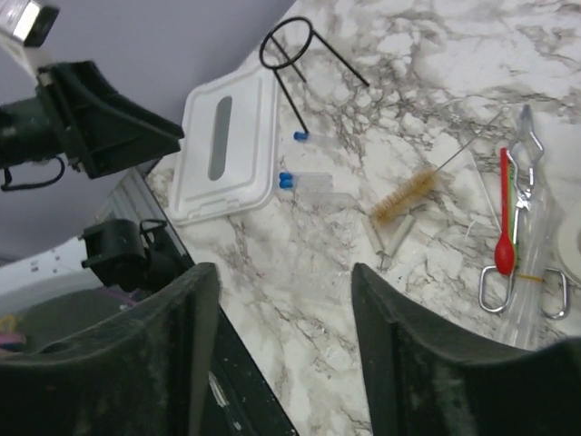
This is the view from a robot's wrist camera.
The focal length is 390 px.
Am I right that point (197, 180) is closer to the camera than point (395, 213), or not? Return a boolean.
false
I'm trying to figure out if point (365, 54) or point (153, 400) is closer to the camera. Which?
point (153, 400)
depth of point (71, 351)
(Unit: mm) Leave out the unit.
69
